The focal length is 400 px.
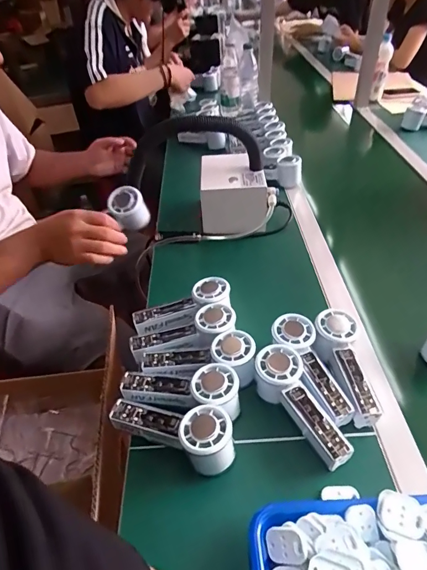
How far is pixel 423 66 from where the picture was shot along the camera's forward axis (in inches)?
68.54

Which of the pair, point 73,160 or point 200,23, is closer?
point 73,160

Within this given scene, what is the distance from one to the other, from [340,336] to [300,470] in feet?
0.568

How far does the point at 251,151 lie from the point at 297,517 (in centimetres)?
60.1

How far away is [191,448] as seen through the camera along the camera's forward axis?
1.391ft

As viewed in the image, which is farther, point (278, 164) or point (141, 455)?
point (278, 164)

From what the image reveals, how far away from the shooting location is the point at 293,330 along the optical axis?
1.776 feet

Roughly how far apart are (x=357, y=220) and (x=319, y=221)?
262 millimetres

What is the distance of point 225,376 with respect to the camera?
1.581ft

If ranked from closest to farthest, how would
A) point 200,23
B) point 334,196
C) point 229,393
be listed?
1. point 229,393
2. point 334,196
3. point 200,23

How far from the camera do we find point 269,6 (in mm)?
1173

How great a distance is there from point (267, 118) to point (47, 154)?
2.016ft

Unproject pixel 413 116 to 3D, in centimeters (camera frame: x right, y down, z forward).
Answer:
(56.1, -47.2, 112.5)

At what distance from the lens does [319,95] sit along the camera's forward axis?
206.6cm

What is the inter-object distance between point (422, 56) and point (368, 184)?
61.5 centimetres

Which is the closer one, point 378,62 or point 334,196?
point 378,62

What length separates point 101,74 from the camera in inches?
44.76

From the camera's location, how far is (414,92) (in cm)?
144.2

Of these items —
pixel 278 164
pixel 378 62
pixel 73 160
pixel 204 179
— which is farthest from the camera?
pixel 378 62

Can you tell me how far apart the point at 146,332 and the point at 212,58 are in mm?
1456

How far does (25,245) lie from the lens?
0.622 metres

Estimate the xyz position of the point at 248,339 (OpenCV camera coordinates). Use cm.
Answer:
(4.6, 7.2, 52.8)

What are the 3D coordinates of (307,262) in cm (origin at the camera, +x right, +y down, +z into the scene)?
(20.4, -4.9, 87.1)
